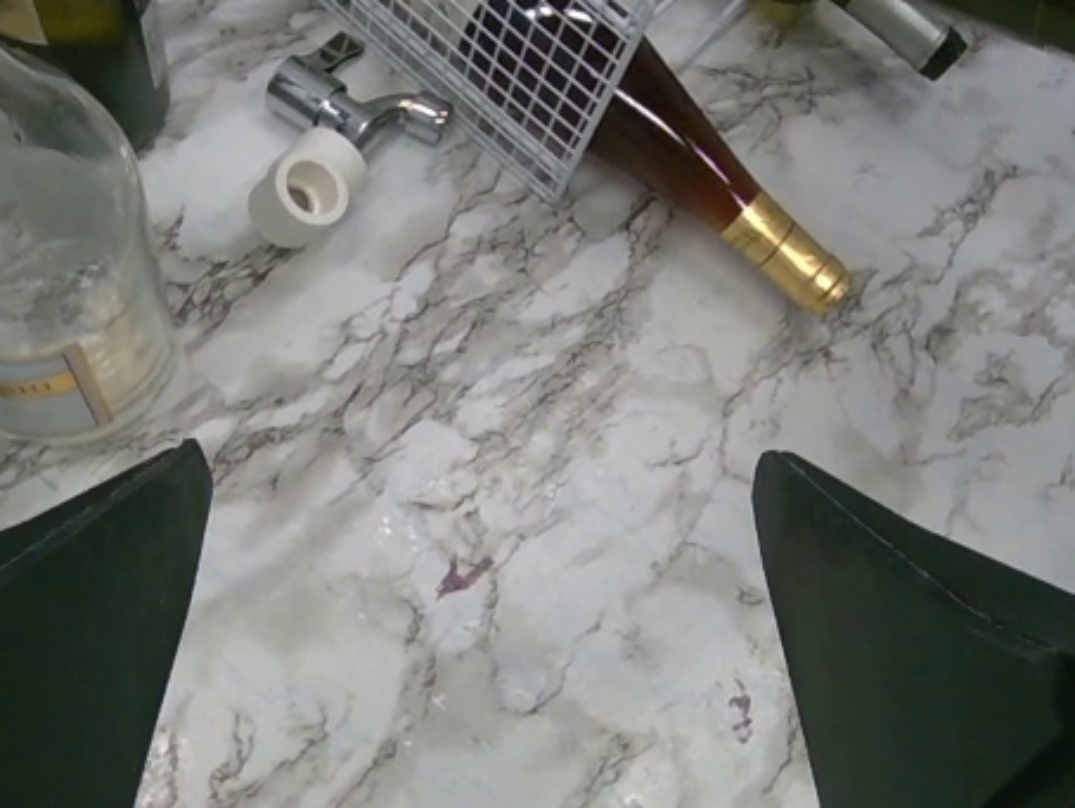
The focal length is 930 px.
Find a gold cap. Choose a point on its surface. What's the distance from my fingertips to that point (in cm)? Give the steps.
Where the fingertips would meet: pixel (479, 473), depth: about 14.9 cm
Gold cap: pixel (763, 231), depth: about 44.6 cm
Forward = object depth - fingertip depth = 44.6 - 14.9 = 29.7 cm
Right of the fingertips: about 12.3 cm
Down from the fingertips: about -7.8 cm
Straight-line distance = sqrt(forward^2 + right^2 + down^2) = sqrt(29.7^2 + 12.3^2 + (-7.8)^2) = 33.1 cm
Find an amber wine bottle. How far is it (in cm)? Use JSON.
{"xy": [531, 46], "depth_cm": 40.5}
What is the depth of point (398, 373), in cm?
42.5
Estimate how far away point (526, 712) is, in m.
0.379
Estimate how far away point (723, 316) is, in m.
0.477
